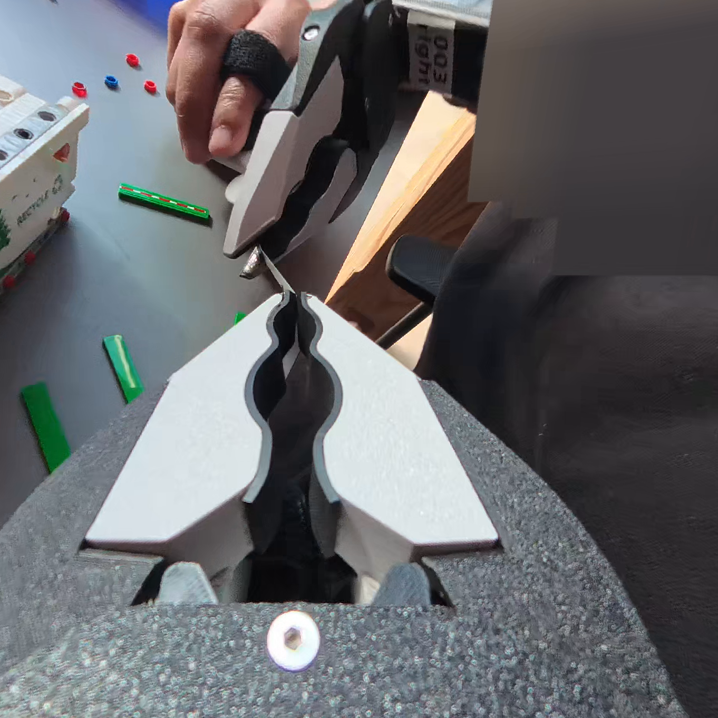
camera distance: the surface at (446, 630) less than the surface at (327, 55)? yes
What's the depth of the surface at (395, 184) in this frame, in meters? 1.797
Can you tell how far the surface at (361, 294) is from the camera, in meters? 0.974
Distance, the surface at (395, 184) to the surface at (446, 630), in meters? 1.908
